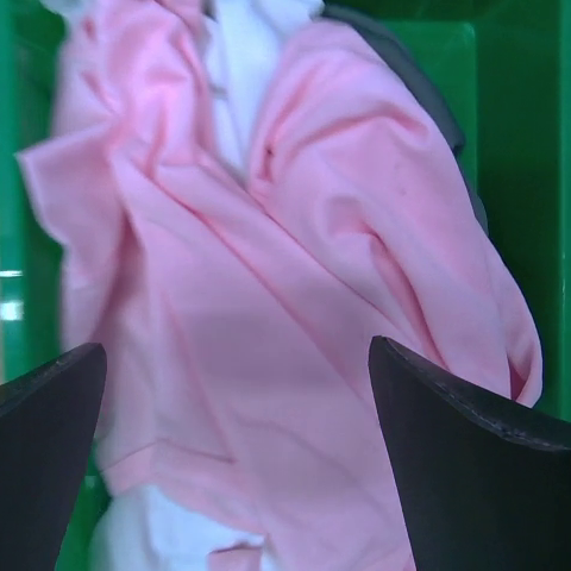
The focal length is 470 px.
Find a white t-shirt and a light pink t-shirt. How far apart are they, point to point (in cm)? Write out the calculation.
White t-shirt: pixel (244, 60), depth ≈ 20.1 cm
Light pink t-shirt: pixel (274, 297), depth ≈ 20.1 cm
Gap across the image ≈ 10.3 cm
Depth gap = 20.1 − 20.1 = 0.0 cm
Straight-line distance = √(gap across the image² + depth gap²) = √(10.3² + 0.0²) = 10.3 cm
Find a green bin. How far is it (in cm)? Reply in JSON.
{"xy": [524, 179], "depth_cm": 21.1}
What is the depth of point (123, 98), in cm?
19.9
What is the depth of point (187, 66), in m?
0.201
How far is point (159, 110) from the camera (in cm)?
20.1
